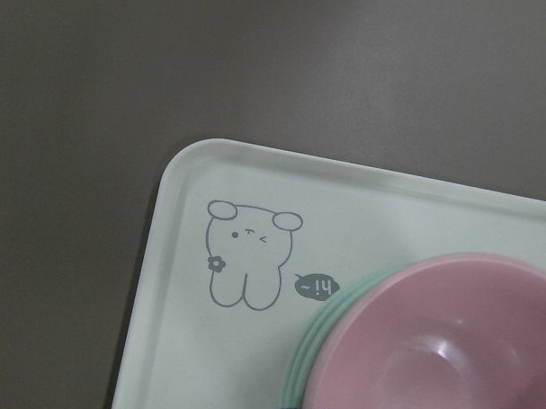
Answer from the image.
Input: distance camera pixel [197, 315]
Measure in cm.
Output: 24.0
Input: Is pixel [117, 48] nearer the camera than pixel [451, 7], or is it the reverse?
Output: pixel [117, 48]
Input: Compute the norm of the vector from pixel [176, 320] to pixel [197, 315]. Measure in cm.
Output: 1.2
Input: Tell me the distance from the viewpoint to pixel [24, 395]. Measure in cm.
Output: 21.6
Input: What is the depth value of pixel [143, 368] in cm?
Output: 22.6
